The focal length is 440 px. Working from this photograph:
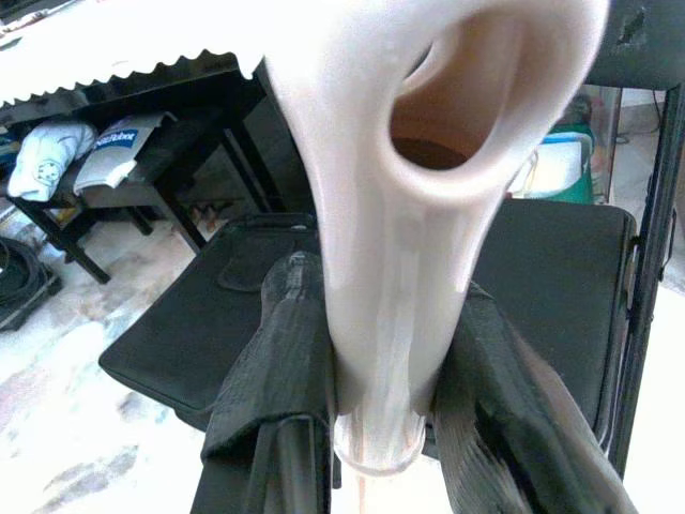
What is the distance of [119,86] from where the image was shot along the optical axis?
0.89m

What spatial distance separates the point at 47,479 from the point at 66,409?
0.18 m

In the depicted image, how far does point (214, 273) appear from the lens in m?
1.01

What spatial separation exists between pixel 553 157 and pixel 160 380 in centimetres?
89.9

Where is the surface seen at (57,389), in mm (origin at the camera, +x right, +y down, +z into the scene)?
(-808, 368, 1226)

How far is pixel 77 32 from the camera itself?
818 mm

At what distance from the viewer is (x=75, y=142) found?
3.613 feet

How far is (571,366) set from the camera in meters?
0.43

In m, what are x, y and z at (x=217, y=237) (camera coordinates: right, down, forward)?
(-0.323, -0.055, 1.116)

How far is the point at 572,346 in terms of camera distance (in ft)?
1.45

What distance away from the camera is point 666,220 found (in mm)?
431

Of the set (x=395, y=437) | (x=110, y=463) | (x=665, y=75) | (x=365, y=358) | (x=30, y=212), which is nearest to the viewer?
(x=365, y=358)

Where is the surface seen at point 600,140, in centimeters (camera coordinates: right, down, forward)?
(56.4, -25.9, 94.3)

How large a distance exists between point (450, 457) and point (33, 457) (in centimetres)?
135.9

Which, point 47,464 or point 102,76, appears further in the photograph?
point 47,464

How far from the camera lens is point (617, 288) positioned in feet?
1.56

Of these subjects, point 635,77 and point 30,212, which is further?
point 30,212

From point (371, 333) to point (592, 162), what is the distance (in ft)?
3.59

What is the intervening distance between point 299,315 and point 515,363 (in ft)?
0.11

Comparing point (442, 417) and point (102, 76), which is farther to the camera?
point (102, 76)

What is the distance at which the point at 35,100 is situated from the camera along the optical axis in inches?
41.09

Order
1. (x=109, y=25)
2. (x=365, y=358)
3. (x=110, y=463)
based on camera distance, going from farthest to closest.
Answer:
(x=110, y=463)
(x=109, y=25)
(x=365, y=358)

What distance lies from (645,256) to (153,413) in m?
1.07
